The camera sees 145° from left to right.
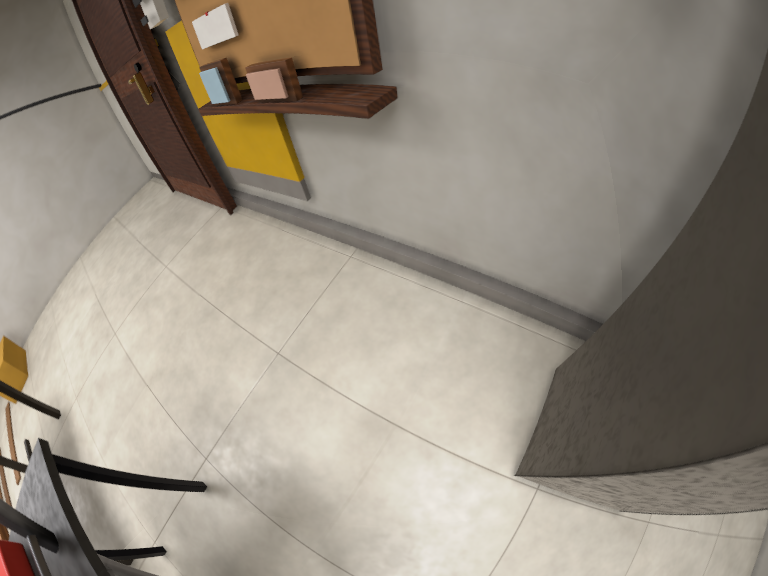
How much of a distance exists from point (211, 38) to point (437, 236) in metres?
1.198

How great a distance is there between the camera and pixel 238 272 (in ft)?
5.147

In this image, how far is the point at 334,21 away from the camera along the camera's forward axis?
54.5cm

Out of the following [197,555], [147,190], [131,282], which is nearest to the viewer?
[197,555]

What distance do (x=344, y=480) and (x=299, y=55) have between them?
141.1cm

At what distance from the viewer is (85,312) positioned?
1.607 meters

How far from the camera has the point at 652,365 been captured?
0.388 m

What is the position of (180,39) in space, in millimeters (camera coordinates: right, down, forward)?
(-969, -1183, 855)

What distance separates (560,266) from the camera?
98.3 cm

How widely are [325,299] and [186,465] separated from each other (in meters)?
1.046

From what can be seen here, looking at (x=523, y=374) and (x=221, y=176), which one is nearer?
(x=523, y=374)

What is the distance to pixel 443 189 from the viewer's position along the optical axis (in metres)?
1.023

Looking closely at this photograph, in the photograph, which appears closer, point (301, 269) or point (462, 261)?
point (462, 261)

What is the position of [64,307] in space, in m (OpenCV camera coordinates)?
(-3.008, 0.184, 1.699)

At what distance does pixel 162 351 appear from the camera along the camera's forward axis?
52.56 inches

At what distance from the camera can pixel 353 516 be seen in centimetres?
86.6

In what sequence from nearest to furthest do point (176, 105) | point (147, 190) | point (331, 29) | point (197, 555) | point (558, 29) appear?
point (558, 29), point (331, 29), point (197, 555), point (176, 105), point (147, 190)

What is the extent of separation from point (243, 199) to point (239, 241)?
0.321 meters

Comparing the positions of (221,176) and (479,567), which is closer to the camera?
(479,567)

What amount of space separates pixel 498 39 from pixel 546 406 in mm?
1178

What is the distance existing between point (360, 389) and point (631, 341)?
37.23 inches

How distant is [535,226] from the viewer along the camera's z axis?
0.920 m

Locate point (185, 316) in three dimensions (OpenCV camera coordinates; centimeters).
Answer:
(-111.7, 16.0, 144.6)
